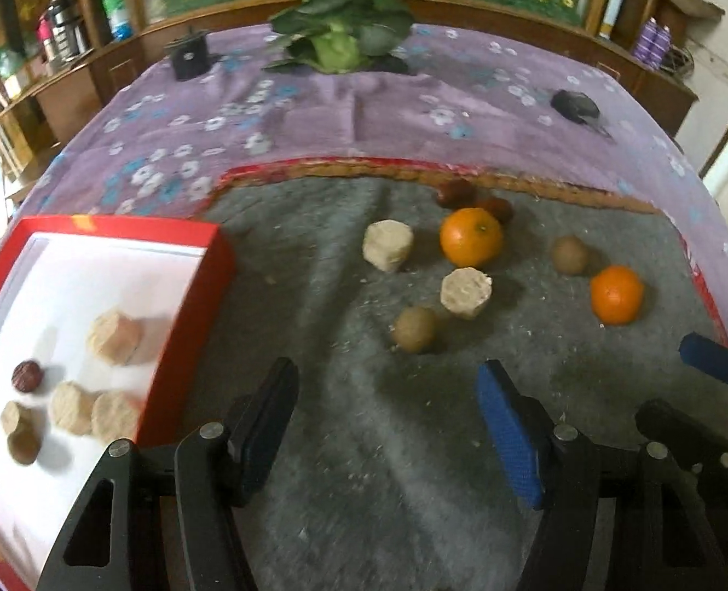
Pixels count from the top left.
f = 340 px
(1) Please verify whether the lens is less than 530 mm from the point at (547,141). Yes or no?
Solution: yes
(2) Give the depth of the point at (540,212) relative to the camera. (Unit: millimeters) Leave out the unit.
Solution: 204
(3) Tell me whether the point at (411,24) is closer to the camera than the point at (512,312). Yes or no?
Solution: no
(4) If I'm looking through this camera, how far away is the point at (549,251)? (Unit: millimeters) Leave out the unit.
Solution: 188
